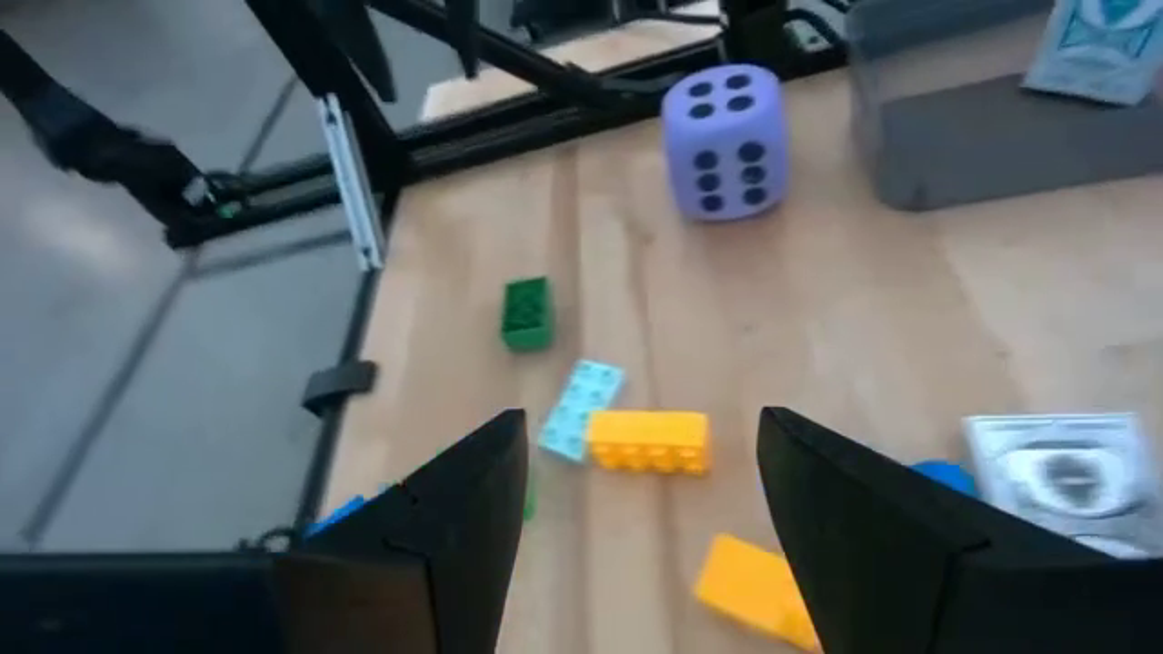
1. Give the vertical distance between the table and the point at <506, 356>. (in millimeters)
roughly 0mm
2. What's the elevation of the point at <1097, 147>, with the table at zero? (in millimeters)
roughly 24mm
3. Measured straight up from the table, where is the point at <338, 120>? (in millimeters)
roughly 93mm
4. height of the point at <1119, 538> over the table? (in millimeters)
roughly 19mm
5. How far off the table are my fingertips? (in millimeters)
roughly 215mm
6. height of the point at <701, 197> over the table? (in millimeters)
roughly 29mm
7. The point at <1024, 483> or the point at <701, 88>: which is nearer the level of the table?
the point at <1024, 483>
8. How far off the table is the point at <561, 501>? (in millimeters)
roughly 0mm
